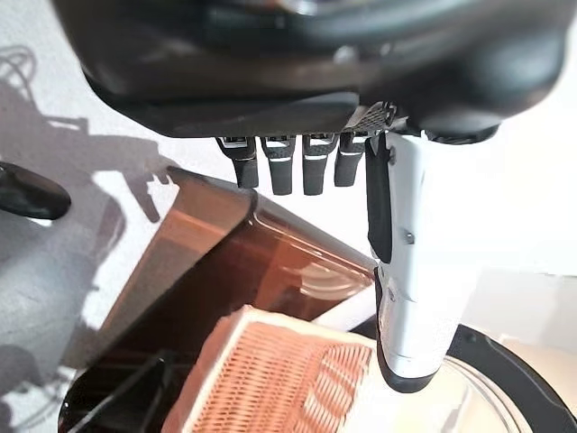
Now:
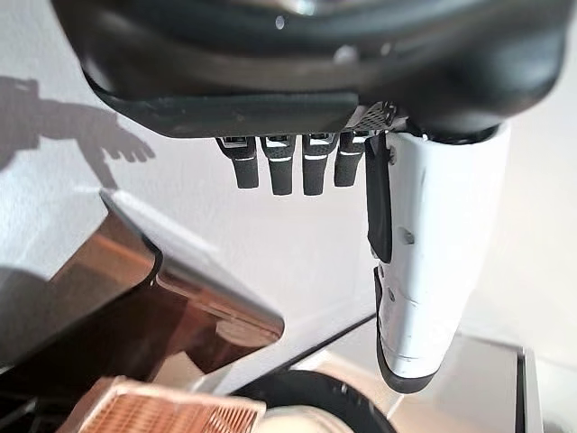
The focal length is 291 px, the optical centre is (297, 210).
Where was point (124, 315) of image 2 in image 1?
[225, 259]
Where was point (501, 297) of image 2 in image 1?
out of view
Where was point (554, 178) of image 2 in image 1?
out of view
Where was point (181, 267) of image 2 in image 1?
[270, 204]
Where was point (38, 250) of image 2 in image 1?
[125, 229]
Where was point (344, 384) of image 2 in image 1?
hidden
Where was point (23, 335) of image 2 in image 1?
[129, 309]
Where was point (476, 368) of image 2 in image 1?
out of view
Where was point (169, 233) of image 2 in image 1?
hidden
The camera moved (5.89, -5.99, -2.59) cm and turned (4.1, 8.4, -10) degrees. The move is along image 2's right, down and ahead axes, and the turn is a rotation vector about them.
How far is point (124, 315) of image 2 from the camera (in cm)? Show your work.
Match in image 1: (225, 259)
Lens distortion: small
With the camera's turn undone = (225, 259) rotated by (-4.1, -8.4, 10) degrees = (167, 266)
Shift in y = 266 − 315 = -49 px
Pixels from centre = 266 − 210 = 56 px
Depth = (focal length × move down − pixels from centre × move ahead) / shift = (291 × (-5.99) − 56 × (-2.59)) / (-49) = (-1743.09 − (-145.04)) / (-49) = -1598.05 / (-49) = 32.6 cm
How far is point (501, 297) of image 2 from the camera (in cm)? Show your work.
Match in image 1: out of view, so can't triangulate
Depth by eye ≈ 126.8 cm
